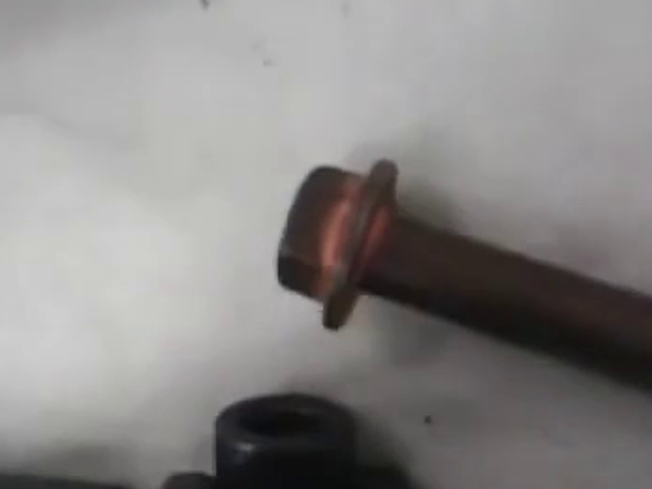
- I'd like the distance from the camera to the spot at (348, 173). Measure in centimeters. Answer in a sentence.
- The camera is separated from the spot at (348, 173) by 10.7 cm.
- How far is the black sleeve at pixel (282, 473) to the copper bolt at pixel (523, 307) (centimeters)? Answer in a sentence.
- As the crow flies, the black sleeve at pixel (282, 473) to the copper bolt at pixel (523, 307) is 3.2 cm.
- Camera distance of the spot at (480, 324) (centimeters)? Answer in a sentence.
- The distance from the camera to the spot at (480, 324) comes out to 10.6 cm.
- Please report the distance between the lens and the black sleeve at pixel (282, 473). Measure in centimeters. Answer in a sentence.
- The photo places the black sleeve at pixel (282, 473) at a depth of 10.1 cm.
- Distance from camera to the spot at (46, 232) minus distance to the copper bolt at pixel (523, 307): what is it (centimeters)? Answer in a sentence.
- Seen from the camera, the spot at (46, 232) lies further off than the copper bolt at pixel (523, 307) by about 2.5 cm.
